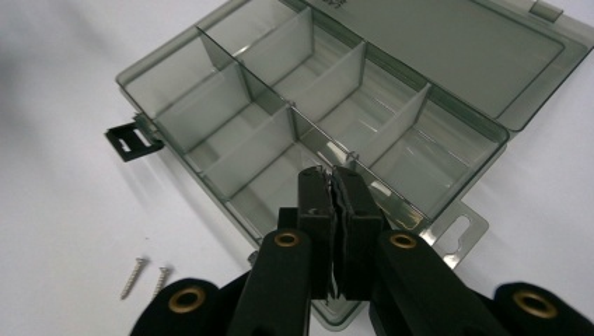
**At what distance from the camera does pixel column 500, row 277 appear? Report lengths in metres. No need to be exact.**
About 0.16 metres from the camera.

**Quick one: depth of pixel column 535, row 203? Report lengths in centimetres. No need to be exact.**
I'd say 18 centimetres.

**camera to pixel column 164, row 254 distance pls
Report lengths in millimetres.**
The camera is 185 millimetres from pixel column 164, row 254.

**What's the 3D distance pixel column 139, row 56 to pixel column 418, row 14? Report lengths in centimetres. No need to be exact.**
Best guess: 23 centimetres.

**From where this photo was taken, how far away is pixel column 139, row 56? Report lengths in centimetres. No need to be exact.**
That's 26 centimetres.

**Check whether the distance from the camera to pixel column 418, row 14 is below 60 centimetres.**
Yes.

